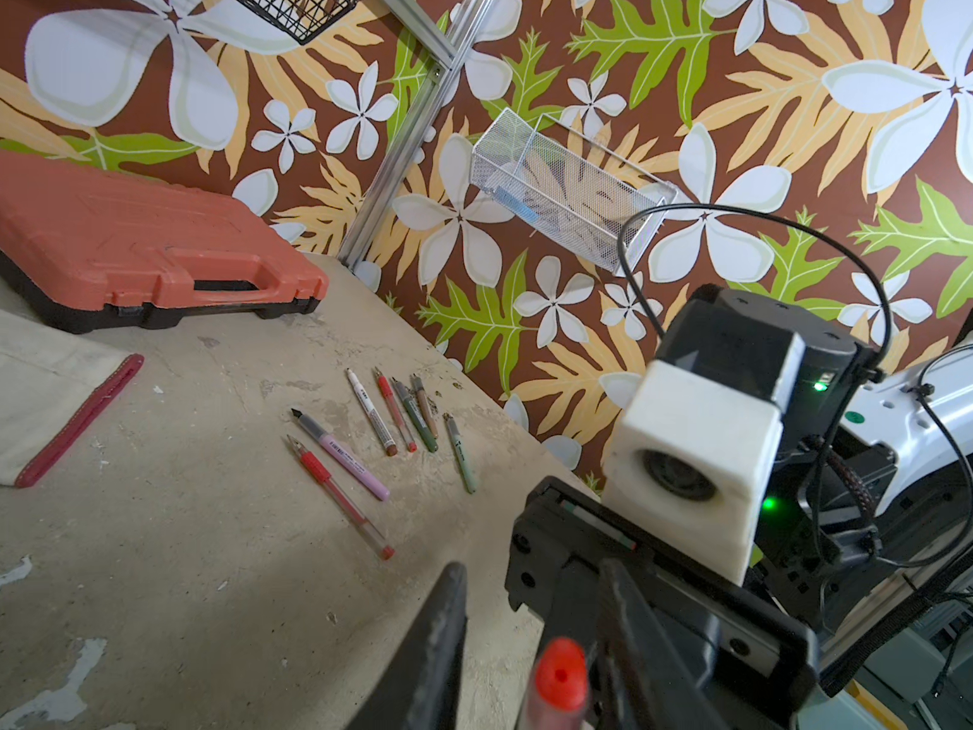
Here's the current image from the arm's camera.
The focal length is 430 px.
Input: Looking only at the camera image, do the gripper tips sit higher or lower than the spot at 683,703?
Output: In the camera image, the gripper tips appear higher than the spot at 683,703.
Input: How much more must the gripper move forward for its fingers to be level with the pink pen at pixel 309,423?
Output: Roughly 26.8 cm.
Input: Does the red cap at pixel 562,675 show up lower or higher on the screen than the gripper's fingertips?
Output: The red cap at pixel 562,675 is lower in the photo.
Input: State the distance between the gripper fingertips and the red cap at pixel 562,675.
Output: Approximately 1.7 cm.
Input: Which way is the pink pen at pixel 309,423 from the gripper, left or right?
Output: Looks like left.
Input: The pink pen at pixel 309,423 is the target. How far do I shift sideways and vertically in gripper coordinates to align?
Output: The gripper should go 21.2 cm to the left and 15.6 cm down.
